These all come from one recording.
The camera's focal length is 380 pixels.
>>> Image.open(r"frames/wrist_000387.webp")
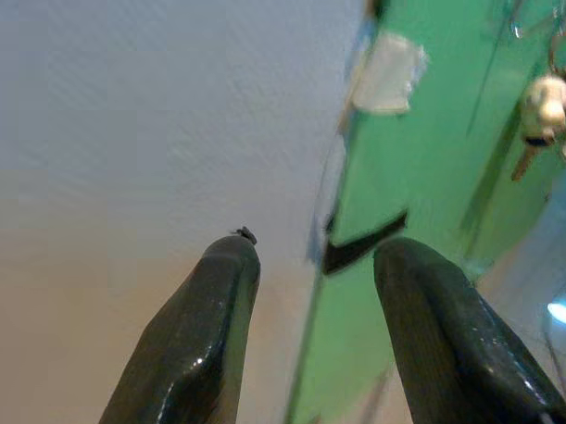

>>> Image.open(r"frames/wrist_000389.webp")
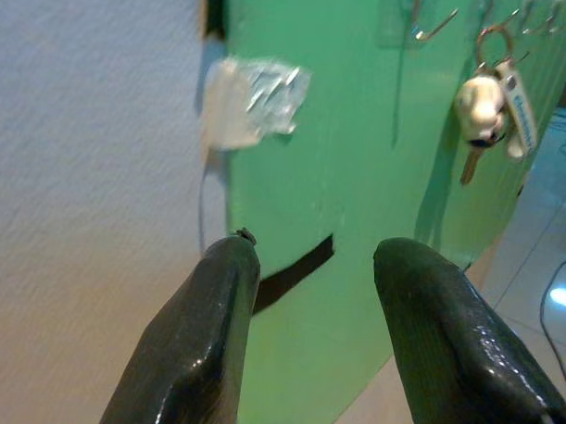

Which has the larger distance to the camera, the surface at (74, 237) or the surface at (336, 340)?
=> The surface at (336, 340)
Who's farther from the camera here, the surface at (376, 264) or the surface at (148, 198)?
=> The surface at (148, 198)
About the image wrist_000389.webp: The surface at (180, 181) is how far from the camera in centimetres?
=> Roughly 12.5 cm
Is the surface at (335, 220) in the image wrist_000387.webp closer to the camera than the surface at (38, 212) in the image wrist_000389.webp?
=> No
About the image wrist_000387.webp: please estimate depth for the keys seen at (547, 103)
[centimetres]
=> Roughly 24.1 cm
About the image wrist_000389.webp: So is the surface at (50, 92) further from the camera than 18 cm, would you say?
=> No
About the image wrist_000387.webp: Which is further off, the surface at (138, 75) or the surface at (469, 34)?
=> The surface at (469, 34)
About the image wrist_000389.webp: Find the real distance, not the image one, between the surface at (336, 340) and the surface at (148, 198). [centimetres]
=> Roughly 17.3 cm
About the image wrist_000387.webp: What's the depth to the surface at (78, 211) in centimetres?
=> Roughly 9.7 cm
